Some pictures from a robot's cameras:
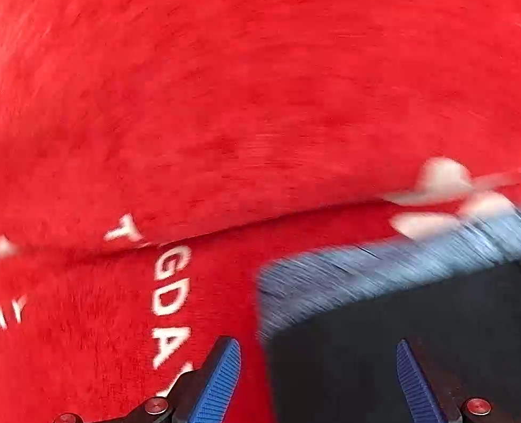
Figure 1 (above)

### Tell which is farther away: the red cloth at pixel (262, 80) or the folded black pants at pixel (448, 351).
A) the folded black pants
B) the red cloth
B

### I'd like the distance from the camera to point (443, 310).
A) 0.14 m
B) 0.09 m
A

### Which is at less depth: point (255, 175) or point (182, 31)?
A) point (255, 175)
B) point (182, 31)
B

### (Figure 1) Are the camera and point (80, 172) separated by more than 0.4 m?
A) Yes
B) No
B

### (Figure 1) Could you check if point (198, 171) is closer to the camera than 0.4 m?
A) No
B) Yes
B

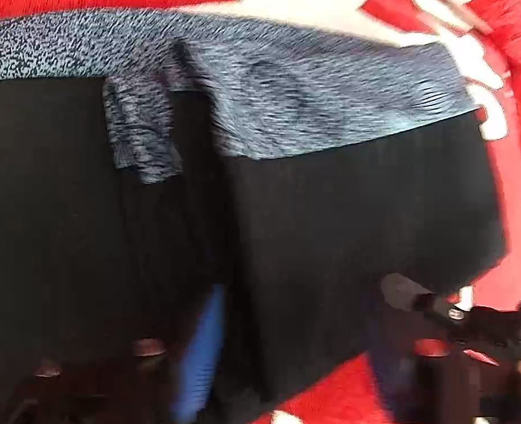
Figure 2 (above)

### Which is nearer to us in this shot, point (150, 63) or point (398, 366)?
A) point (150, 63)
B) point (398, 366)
B

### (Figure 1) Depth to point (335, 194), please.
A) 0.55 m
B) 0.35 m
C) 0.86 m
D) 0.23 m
D

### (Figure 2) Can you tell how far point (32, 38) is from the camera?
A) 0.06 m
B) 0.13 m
B

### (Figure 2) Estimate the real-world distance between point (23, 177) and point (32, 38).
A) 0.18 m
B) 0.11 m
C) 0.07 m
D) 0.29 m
C

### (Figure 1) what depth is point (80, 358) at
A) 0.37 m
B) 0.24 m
B

